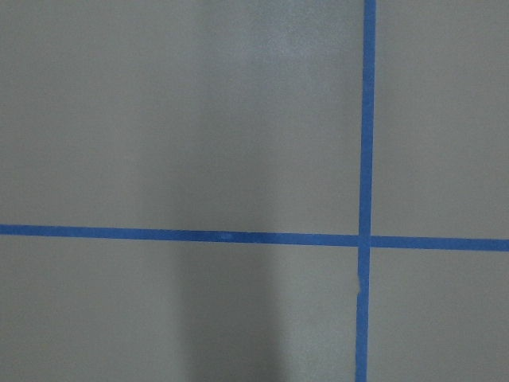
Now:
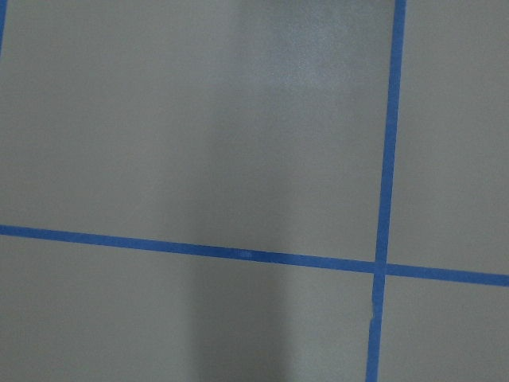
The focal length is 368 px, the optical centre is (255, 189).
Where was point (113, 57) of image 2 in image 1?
[73, 40]
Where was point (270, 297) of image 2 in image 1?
[255, 277]
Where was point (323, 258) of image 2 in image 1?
[306, 234]
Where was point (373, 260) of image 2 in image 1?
[357, 233]
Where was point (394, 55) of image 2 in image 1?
[367, 17]
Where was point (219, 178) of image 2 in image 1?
[194, 160]
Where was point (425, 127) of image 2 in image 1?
[404, 92]
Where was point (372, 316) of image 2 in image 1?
[359, 289]
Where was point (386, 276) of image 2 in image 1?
[371, 248]
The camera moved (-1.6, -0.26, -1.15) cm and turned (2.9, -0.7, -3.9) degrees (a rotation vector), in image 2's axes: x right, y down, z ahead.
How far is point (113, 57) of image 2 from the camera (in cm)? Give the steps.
In image 1: (73, 40)
Lens distortion: small
Without the rotation = (73, 40) rotated by (-2.9, 0.7, 3.9) degrees = (92, 51)
Parallax in x = 92 - 113 = -21 px
Pixels from centre = 92 - 255 = -163 px
Depth = (focal length * move right - pixels from centre * move ahead) / parallax = (368 * (-1.6) - (-163) * (-1.15)) / (-21) = (-588.8 - 187.45) / (-21) = -776.25 / (-21) = 37.0 cm
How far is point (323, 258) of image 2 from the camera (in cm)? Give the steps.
In image 1: (306, 234)
Lens distortion: small
Without the rotation = (306, 234) rotated by (-2.9, 0.7, 3.9) degrees = (307, 257)
Parallax in x = 307 - 323 = -16 px
Pixels from centre = 307 - 255 = 52 px
Depth = (focal length * move right - pixels from centre * move ahead) / parallax = (368 * (-1.6) - 52 * (-1.15)) / (-16) = (-588.8 - (-59.8)) / (-16) = -529 / (-16) = 33.1 cm
